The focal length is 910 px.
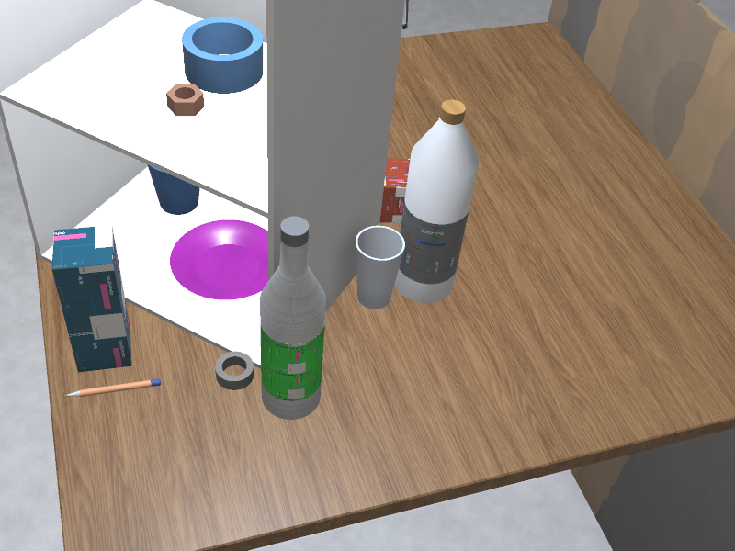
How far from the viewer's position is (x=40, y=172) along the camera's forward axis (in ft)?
4.045

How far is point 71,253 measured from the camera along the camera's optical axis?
1059 mm

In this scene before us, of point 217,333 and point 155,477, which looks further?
point 217,333

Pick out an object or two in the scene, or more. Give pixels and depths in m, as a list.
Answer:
- pen (116, 387): 1.155 m
- plate (222, 260): 1.320 m
- bottle (436, 207): 1.174 m
- nut (185, 99): 1.091 m

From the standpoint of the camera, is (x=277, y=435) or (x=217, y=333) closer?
(x=277, y=435)

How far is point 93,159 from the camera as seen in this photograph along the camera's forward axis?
1324 mm

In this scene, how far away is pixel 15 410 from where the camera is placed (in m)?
2.157

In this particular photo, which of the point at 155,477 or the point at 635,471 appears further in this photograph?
the point at 635,471

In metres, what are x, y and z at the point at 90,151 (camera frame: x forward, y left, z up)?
(1.312, 0.400, 0.179)

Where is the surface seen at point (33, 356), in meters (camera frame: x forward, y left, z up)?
(2.269, 0.835, -0.203)

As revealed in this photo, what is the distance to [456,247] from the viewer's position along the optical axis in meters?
1.245

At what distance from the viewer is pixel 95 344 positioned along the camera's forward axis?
1145mm

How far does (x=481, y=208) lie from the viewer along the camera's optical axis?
145.8 centimetres

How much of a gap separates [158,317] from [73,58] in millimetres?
359

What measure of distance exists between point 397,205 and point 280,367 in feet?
1.347

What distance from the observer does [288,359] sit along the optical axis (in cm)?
106.3

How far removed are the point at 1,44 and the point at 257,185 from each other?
1.178 ft

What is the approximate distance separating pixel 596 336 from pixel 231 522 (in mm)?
573
